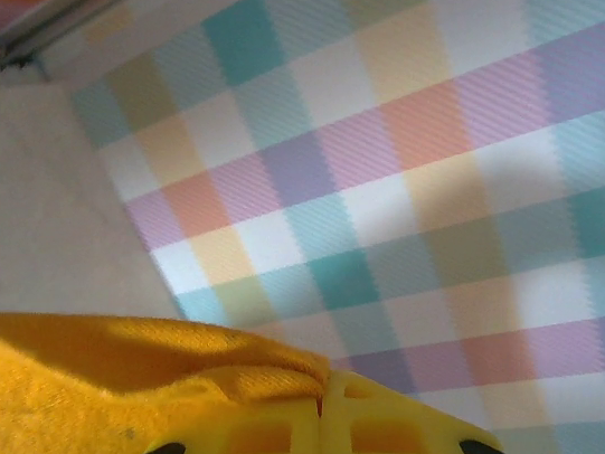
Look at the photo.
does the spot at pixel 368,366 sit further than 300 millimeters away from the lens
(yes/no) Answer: yes
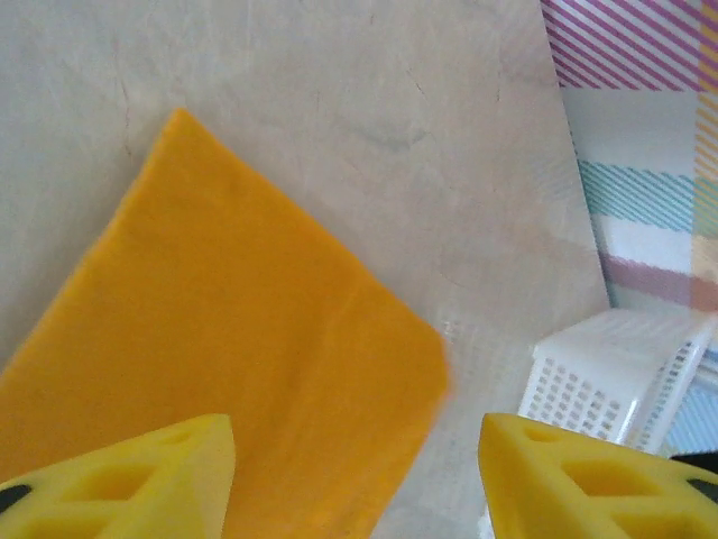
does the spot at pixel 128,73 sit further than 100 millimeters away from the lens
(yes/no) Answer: yes
